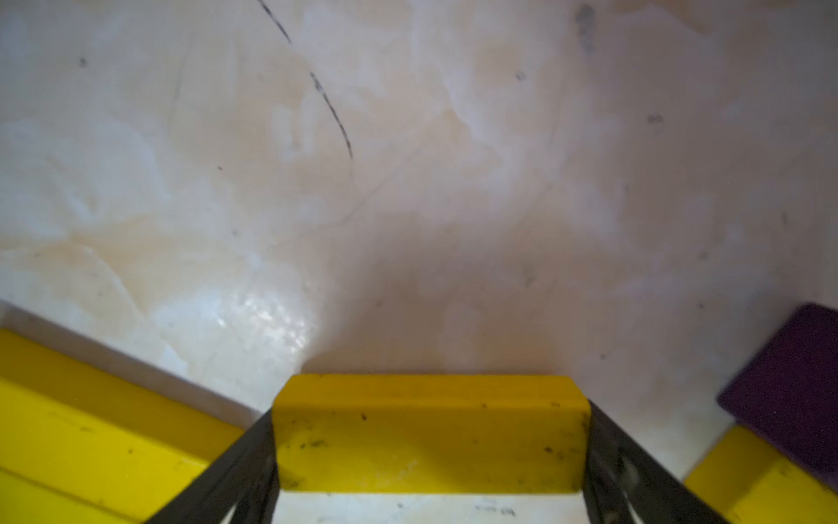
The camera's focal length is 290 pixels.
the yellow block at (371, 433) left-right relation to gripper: left
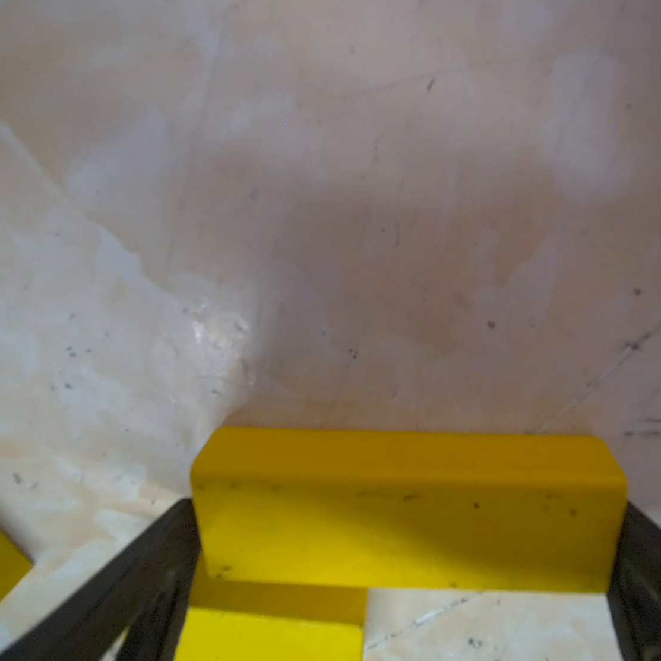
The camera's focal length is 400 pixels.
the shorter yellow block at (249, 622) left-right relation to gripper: left
